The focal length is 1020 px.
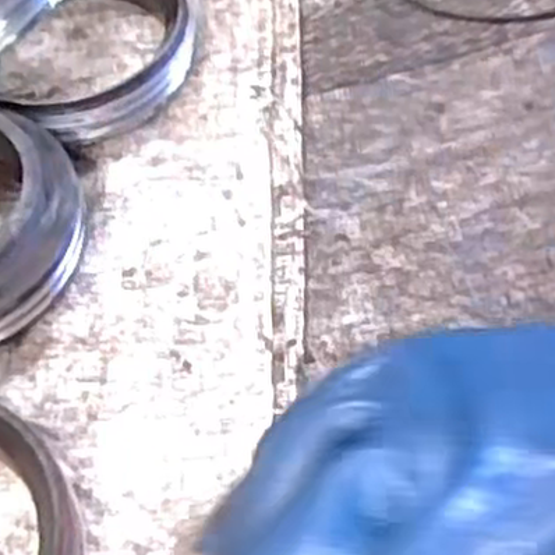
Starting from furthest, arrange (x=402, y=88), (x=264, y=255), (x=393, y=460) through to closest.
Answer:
(x=402, y=88)
(x=264, y=255)
(x=393, y=460)

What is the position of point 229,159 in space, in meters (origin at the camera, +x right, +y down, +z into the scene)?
(-0.029, -0.070, 0.602)

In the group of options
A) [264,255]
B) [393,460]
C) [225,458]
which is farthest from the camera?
[264,255]

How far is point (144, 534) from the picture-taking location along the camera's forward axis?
484 mm

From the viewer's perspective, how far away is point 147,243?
57.1 cm

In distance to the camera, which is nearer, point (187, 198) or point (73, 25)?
point (187, 198)

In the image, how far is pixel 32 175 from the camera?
539mm

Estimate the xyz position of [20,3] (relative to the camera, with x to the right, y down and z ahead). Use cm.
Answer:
(-15.2, -16.2, 58.6)

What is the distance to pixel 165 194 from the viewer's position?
590mm

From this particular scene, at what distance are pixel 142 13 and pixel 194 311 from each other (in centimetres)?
24.2

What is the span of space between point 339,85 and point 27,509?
1.033 feet

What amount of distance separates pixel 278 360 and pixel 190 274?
73mm

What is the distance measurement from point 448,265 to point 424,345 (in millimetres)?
242

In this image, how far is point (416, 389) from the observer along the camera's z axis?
1.017 feet

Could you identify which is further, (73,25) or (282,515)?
(73,25)

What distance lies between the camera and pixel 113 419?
516 millimetres

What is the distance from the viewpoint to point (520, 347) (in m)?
0.315

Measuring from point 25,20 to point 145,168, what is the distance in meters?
0.115

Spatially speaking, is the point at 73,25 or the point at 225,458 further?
the point at 73,25

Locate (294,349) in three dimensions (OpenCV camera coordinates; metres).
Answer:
(0.008, 0.036, 0.529)

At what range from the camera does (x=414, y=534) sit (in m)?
0.275

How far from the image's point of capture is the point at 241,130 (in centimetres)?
61.3

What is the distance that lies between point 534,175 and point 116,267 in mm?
243
